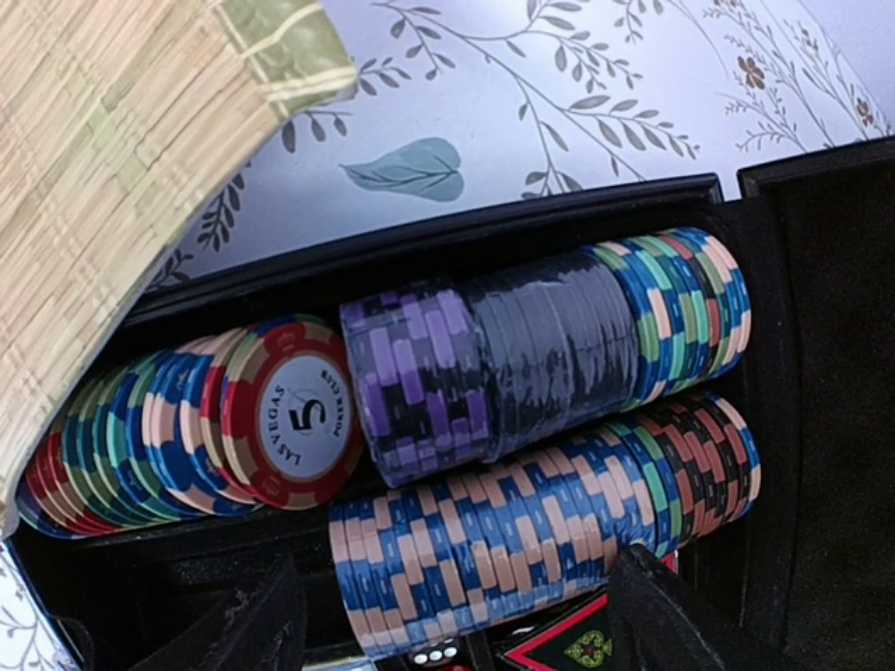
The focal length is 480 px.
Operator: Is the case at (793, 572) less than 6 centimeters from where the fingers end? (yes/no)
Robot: No.
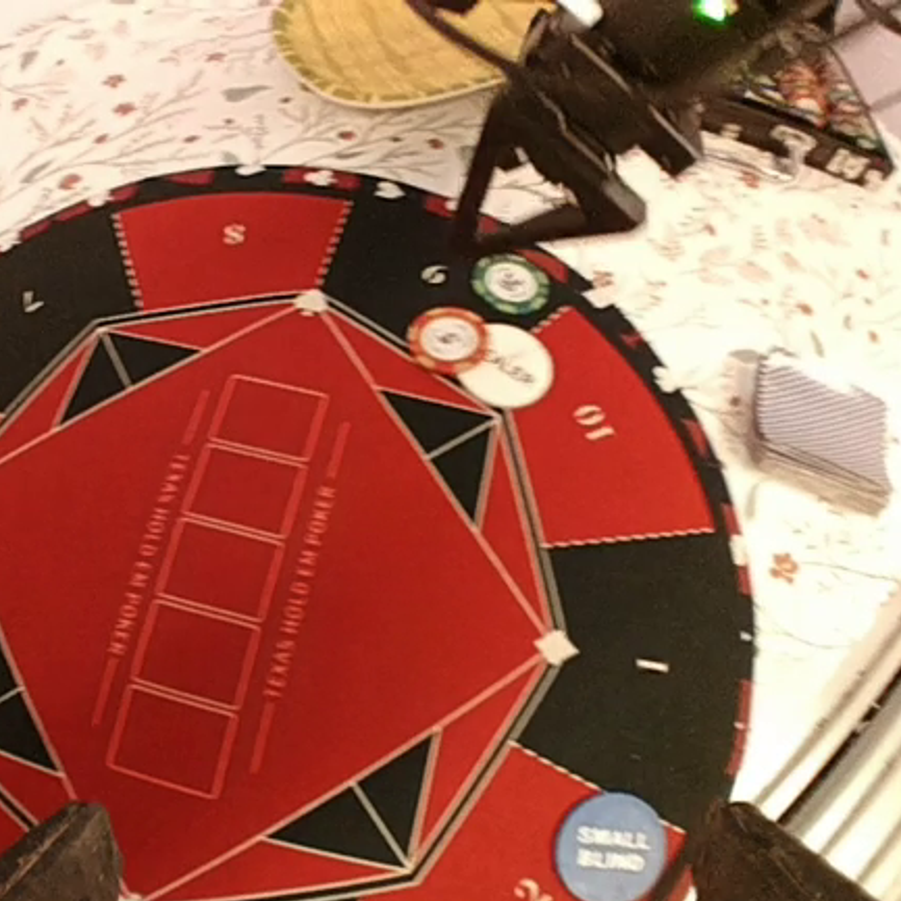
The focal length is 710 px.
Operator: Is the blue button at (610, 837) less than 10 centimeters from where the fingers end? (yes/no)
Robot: No.
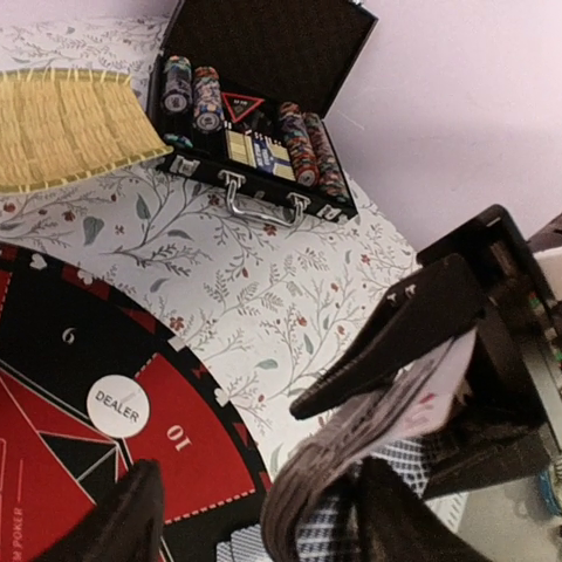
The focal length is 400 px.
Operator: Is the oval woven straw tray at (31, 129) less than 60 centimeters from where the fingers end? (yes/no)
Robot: Yes.
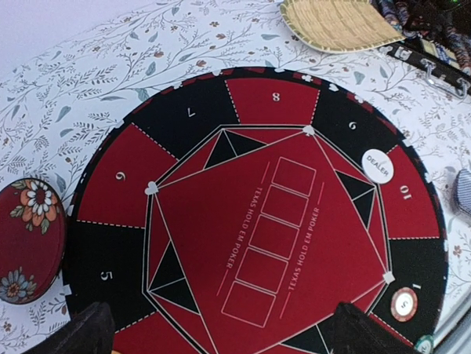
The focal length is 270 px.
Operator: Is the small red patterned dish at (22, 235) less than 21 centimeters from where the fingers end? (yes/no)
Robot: No.
